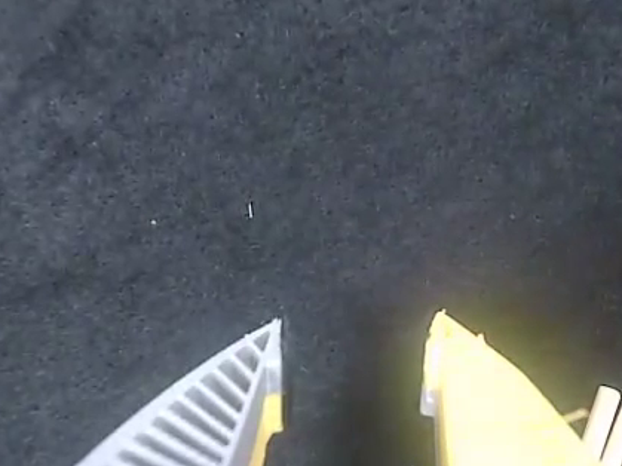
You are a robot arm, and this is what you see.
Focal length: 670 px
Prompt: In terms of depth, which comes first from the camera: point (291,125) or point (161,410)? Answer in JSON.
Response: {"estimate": "point (161,410)"}

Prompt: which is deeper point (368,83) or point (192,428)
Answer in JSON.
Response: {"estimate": "point (368,83)"}

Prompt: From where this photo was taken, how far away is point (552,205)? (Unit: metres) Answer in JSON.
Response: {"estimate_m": 0.164}

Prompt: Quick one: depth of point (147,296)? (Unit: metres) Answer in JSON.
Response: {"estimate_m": 0.159}

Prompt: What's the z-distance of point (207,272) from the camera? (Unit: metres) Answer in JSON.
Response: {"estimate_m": 0.160}

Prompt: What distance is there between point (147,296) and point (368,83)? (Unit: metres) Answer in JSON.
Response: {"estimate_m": 0.071}

